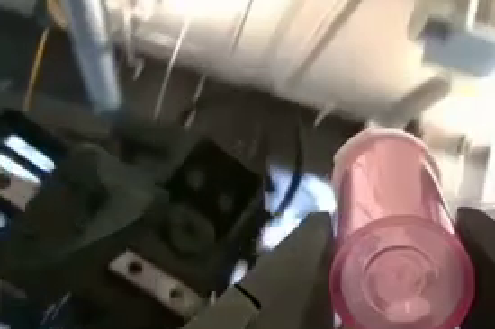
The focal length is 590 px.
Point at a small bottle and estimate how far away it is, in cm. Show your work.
Position in the image: (402, 266)
Edges: (337, 239), (458, 239)
Span in pixels = 458 - 337 = 121 px
Physical span ≈ 1.9 cm
Depth = focal length · physical span / span in pixels = 590 · 1.9 / 121 = 9.3 cm
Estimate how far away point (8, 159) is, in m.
0.239
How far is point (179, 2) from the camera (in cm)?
378.4
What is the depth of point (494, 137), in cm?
418.2
